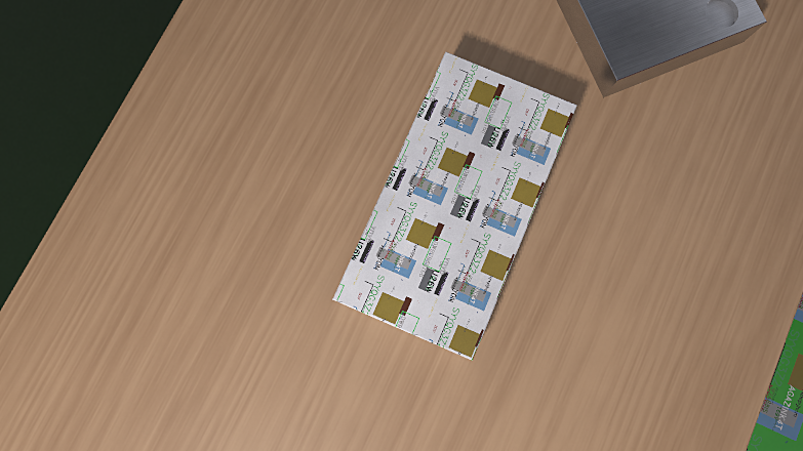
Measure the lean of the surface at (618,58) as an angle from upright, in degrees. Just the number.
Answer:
90
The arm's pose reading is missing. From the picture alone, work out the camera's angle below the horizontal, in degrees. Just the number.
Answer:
79
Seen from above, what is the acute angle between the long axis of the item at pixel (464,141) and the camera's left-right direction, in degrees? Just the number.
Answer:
66
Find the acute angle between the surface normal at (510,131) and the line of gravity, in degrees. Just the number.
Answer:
0
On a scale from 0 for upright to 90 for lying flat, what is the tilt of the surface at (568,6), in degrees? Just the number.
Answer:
0
